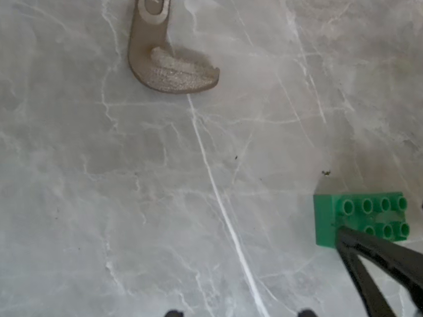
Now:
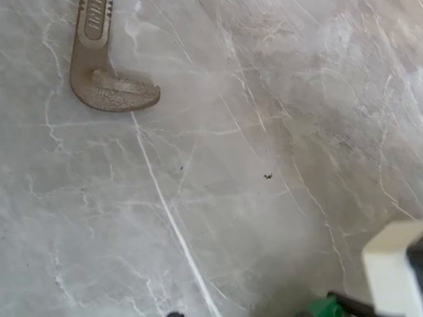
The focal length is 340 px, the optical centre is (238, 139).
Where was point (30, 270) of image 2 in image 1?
[81, 254]
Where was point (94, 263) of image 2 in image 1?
[144, 252]
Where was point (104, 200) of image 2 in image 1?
[157, 186]
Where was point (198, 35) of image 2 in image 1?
[259, 14]
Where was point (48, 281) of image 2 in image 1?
[99, 266]
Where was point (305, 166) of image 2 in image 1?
[366, 164]
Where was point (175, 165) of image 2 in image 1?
[230, 154]
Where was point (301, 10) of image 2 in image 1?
out of view
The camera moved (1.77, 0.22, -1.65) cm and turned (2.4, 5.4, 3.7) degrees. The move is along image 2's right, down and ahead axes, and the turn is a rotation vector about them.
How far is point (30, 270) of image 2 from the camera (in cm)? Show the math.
Match in image 1: (81, 254)
Lens distortion: small, but non-square pixels can throw off triangulation
Depth ≈ 17.3 cm
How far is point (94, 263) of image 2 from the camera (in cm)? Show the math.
Match in image 1: (144, 252)
Lens distortion: small, but non-square pixels can throw off triangulation
Depth ≈ 18.8 cm
